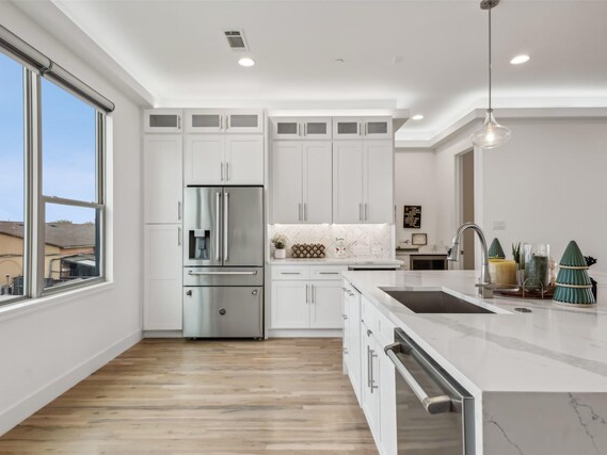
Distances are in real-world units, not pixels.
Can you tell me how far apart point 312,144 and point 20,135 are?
2956mm

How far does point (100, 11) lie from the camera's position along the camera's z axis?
8.81 feet

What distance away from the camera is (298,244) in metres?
4.68

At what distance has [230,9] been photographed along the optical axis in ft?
8.81

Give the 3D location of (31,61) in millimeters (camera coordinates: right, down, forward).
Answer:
(-1831, -1119, 2303)

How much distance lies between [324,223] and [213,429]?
2776 mm

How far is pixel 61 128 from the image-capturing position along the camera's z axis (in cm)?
280

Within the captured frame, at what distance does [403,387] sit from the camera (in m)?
1.29

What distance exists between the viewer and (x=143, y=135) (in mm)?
4118

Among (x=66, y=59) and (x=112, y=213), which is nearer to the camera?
(x=66, y=59)

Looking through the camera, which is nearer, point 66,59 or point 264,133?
point 66,59

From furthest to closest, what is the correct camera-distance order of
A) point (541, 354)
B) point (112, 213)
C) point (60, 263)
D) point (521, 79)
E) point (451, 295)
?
point (521, 79)
point (112, 213)
point (60, 263)
point (451, 295)
point (541, 354)

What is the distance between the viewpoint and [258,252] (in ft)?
13.4

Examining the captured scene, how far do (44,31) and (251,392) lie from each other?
3114mm

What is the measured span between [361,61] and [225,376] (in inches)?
129

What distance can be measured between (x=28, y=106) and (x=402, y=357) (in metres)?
2.88

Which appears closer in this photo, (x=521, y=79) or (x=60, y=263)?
(x=60, y=263)

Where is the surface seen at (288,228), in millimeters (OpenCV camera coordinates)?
(-207, 14, 4731)

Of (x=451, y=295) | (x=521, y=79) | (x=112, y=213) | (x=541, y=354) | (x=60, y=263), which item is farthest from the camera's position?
(x=521, y=79)

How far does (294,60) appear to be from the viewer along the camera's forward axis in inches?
138

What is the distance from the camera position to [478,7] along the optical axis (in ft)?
8.89

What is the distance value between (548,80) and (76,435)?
5544 mm

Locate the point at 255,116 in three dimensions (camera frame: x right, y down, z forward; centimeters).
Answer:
(-58, -134, 419)
